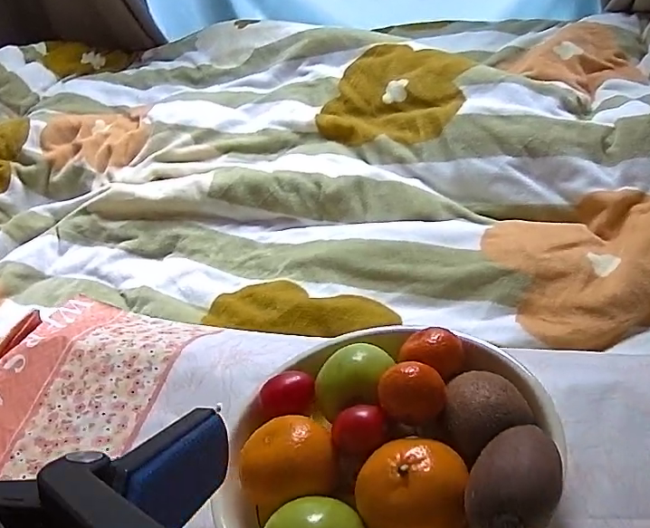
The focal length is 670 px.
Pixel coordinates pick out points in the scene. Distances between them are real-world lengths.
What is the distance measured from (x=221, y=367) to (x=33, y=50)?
1.316 metres

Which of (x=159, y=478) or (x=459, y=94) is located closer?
(x=159, y=478)

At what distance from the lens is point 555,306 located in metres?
0.687

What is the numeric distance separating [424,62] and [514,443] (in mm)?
846

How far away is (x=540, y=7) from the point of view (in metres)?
1.417

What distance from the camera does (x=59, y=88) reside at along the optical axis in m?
1.404

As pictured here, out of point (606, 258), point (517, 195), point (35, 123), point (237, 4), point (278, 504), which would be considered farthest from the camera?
point (237, 4)

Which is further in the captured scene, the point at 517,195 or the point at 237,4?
the point at 237,4

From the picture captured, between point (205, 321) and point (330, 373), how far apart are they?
18.16 inches

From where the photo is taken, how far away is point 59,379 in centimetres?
52.8

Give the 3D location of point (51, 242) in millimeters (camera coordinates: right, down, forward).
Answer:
(-463, -35, 1072)

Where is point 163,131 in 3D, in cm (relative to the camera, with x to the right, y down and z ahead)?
(-29.6, -23.5, 118.3)

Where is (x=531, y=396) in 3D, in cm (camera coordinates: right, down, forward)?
(11.7, 7.7, 37.1)

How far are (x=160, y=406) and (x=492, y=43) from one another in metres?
0.990

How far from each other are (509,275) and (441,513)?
0.446 meters

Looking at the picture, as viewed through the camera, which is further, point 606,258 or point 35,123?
point 35,123

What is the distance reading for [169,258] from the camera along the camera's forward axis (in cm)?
96.1

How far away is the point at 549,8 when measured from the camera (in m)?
1.410

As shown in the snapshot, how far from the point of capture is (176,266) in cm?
93.5

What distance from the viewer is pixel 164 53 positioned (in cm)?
156.0

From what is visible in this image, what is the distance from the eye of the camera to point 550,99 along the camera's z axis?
0.917 metres

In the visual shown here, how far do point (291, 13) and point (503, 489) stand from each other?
152.3 cm

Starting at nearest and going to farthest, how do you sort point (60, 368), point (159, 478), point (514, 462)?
point (159, 478), point (514, 462), point (60, 368)
